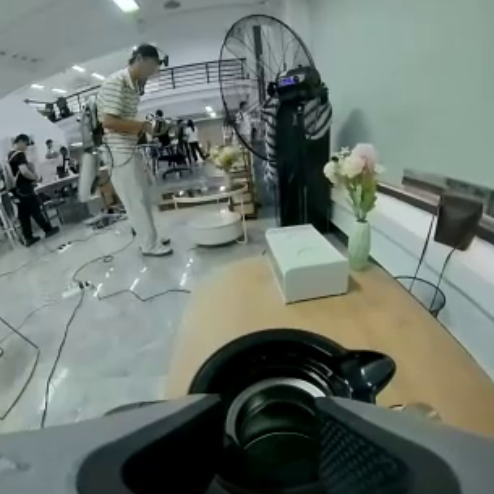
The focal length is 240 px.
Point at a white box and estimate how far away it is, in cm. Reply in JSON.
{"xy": [308, 263], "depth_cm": 50.1}
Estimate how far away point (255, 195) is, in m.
2.731
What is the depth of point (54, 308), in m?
1.412
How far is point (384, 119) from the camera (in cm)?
134.4
